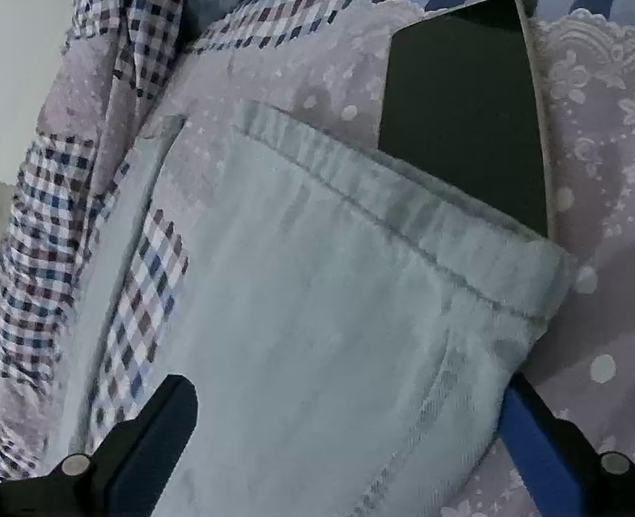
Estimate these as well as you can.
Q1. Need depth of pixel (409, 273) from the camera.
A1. 13.8 cm

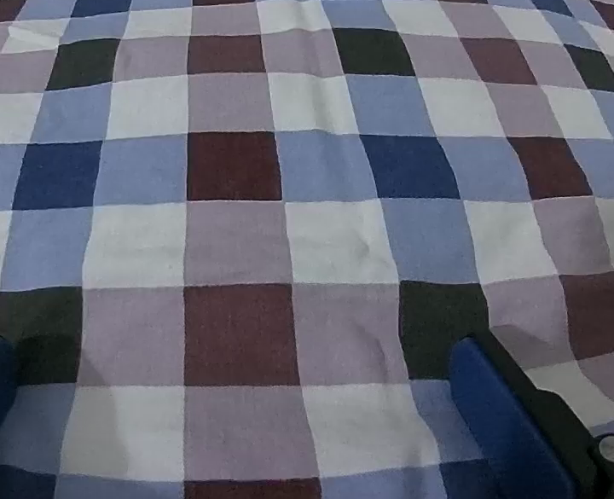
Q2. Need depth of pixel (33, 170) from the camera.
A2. 13.4 cm

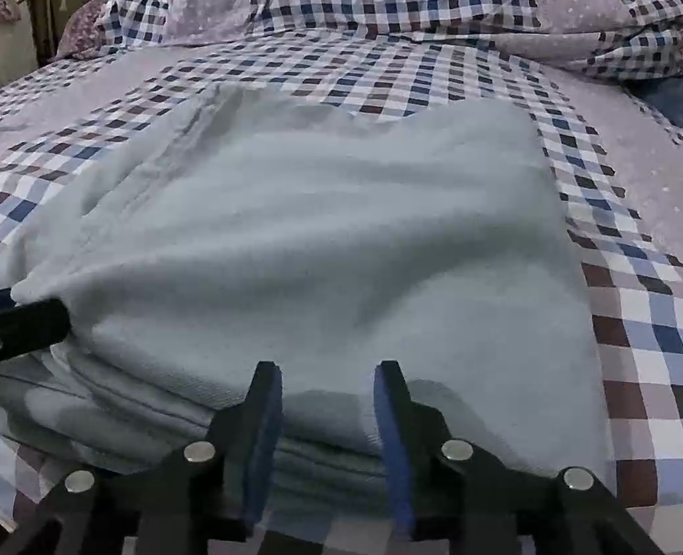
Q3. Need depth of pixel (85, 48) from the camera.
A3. 77.4 cm

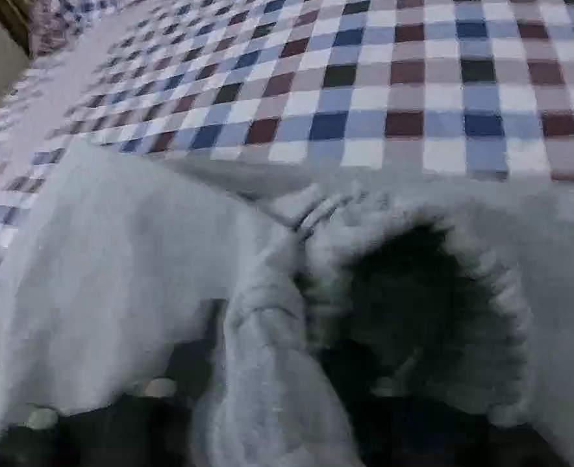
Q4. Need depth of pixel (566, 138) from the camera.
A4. 17.7 cm

